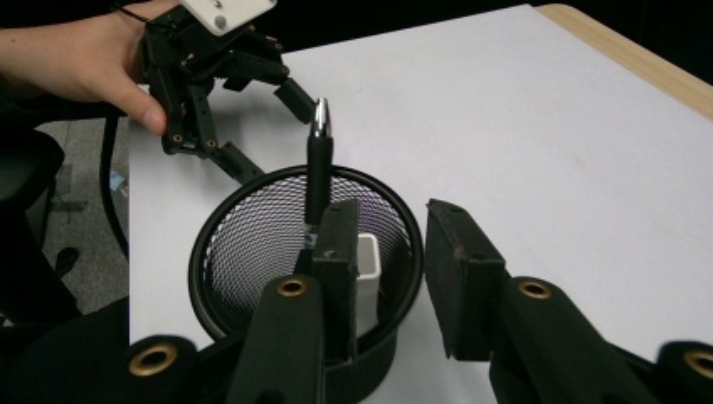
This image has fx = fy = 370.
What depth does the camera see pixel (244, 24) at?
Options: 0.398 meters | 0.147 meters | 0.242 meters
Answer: 0.242 meters
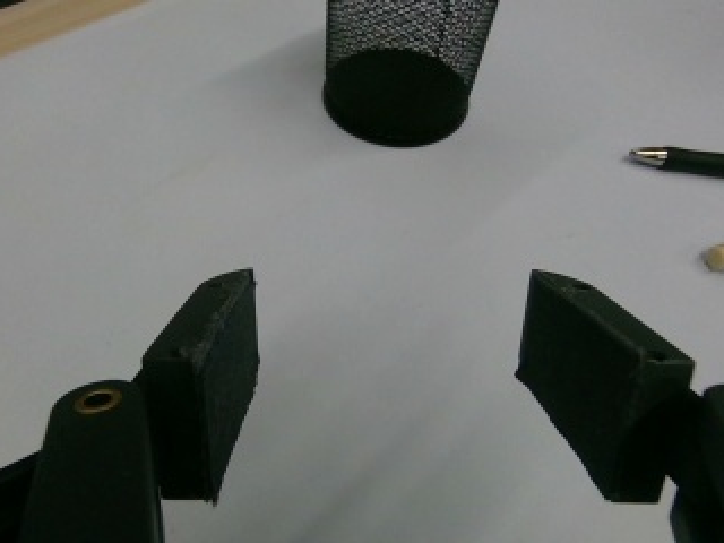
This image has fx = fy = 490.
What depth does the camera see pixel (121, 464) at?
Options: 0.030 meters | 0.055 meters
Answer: 0.055 meters
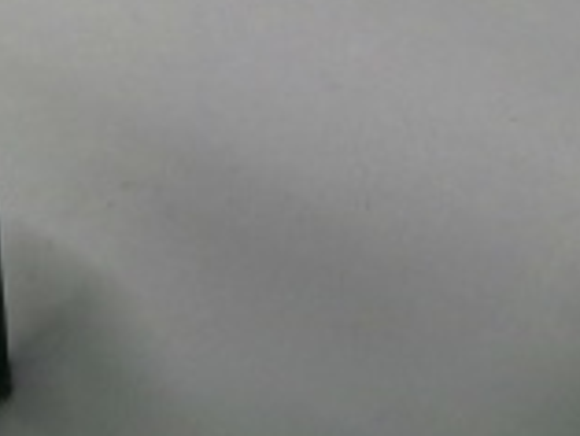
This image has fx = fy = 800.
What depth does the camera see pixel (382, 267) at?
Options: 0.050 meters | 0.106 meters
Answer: 0.106 meters
